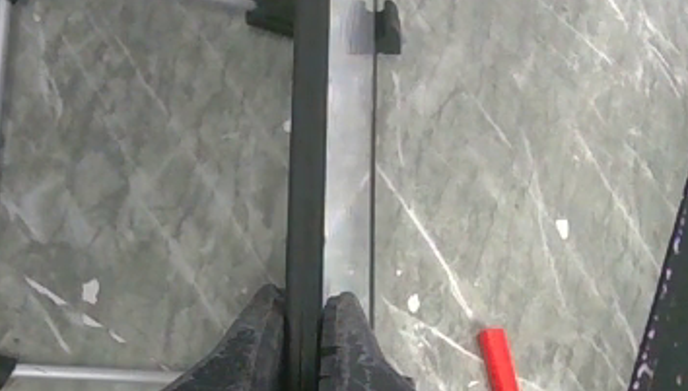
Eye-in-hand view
<question>What is the distance between the camera and the surface at column 195, row 216?</question>
<answer>Around 327 millimetres.</answer>
<question>distance the surface at column 576, row 364 and the surface at column 195, row 216</question>
<answer>It's about 207 millimetres.</answer>
<question>What distance is the surface at column 418, row 310 from the camera at?</question>
<answer>Its depth is about 372 millimetres.</answer>
<question>What depth does the camera see the surface at column 607, row 362 at?</question>
<answer>About 425 millimetres.</answer>
<question>Does the surface at column 576, row 364 sit beyond the 200 millimetres mark from the camera? (Y/N)</question>
<answer>Y</answer>
<question>What's the camera depth reading for the surface at column 607, row 152?</question>
<answer>465 millimetres or so.</answer>
<question>What's the range from the camera to the surface at column 269, row 358?</question>
<answer>108 millimetres.</answer>
<question>How far from the camera would you say the surface at column 626, row 106 is?</question>
<answer>Its depth is about 484 millimetres.</answer>
